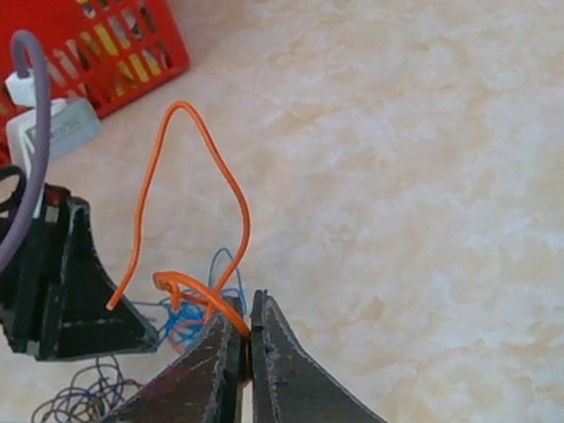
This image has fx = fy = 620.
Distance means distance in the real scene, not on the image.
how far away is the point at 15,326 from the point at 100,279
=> 5.9 centimeters.
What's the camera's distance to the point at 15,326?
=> 35.1 centimeters.
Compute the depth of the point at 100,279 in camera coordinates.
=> 38.8 centimeters.
